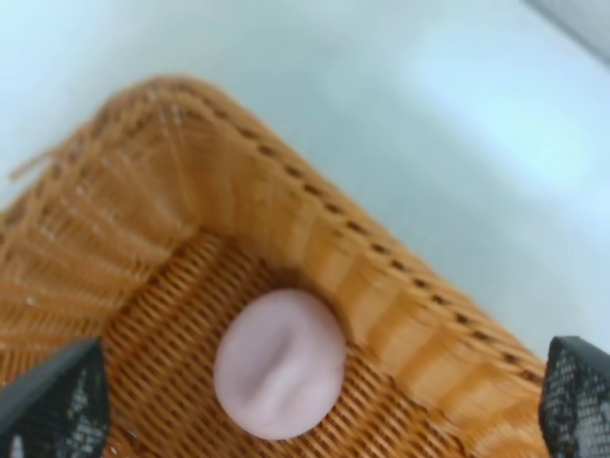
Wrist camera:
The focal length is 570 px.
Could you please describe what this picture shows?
A smooth, rounded pale pink object rests inside a brown woven basket on a light-coloured surface, with dark gripper fingertips visible at the lower edges.
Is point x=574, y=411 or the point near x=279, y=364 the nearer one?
Point x=574, y=411.
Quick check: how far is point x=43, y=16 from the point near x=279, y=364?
25.2 cm.
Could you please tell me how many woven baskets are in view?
There is one woven basket in view.
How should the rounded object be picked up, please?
Gently, gripping its opposite sides.
